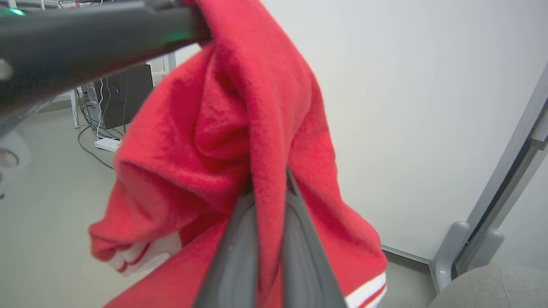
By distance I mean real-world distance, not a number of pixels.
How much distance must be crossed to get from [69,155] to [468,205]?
1896mm

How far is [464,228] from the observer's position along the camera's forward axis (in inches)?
21.25

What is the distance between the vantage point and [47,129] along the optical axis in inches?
63.84

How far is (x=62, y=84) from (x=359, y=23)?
22.64 inches

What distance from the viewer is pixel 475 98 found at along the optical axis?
0.44 metres

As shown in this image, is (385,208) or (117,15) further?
(385,208)

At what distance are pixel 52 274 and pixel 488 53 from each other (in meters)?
1.25

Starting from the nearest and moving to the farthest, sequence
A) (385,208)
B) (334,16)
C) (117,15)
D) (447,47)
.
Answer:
1. (117,15)
2. (447,47)
3. (334,16)
4. (385,208)

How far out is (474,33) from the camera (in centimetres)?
40.3

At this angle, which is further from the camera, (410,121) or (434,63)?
(410,121)

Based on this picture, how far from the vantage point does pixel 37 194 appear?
2.991 feet

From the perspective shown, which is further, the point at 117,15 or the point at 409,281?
the point at 409,281

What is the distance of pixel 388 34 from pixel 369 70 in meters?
0.09

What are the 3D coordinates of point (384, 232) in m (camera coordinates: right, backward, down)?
(0.352, -0.645, 0.246)

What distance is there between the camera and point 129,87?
175.0 cm

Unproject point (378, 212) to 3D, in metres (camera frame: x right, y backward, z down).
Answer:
(0.326, -0.632, 0.182)

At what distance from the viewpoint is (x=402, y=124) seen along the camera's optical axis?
52.1cm

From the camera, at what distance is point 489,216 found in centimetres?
51.4

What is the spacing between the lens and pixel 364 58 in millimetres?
504

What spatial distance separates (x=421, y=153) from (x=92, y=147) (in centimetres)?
177.8

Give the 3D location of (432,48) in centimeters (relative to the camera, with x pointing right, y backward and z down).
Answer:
(35.2, -44.2, -22.9)

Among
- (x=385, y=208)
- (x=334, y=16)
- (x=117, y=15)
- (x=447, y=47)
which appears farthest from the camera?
(x=385, y=208)

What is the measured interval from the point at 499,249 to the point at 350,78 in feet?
2.00
